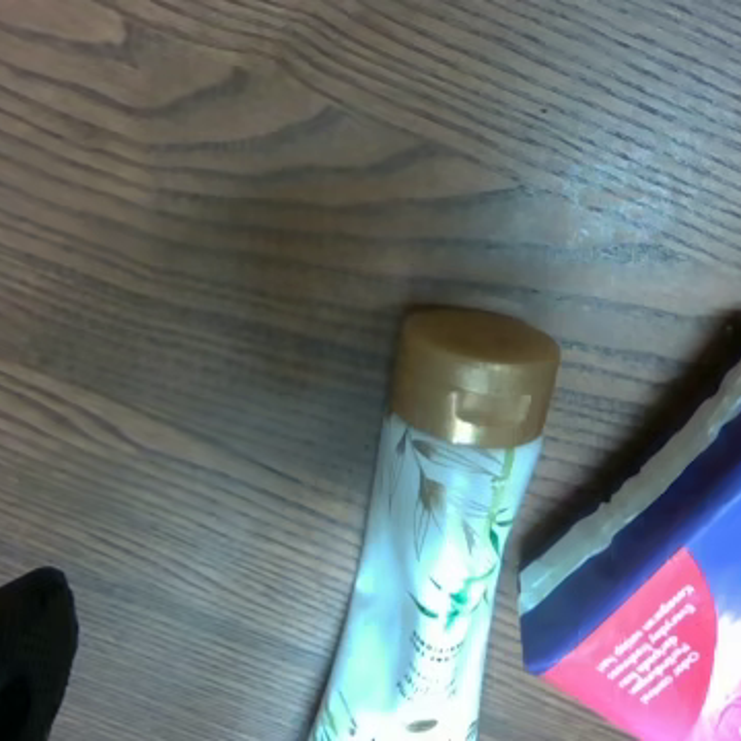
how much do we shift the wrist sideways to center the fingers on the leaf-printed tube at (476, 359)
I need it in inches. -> Right by 0.7 inches
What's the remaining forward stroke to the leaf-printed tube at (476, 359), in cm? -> 9.1 centimetres
